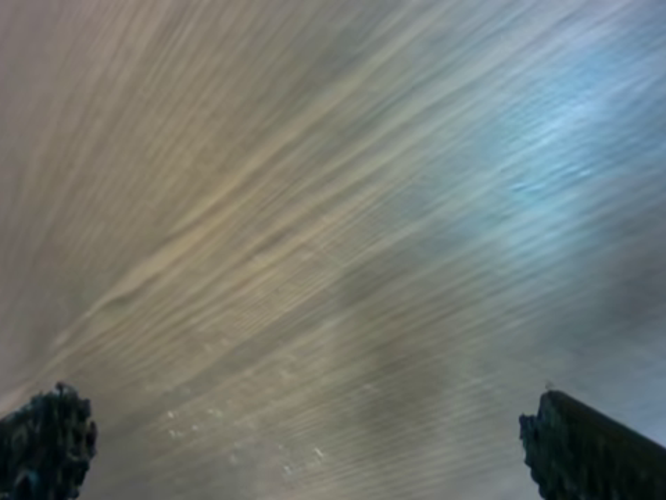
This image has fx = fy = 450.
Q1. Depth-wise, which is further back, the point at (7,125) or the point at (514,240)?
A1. The point at (7,125).

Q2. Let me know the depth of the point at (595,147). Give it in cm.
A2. 14.5 cm.

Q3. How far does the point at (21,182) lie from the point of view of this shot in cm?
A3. 31.5 cm.

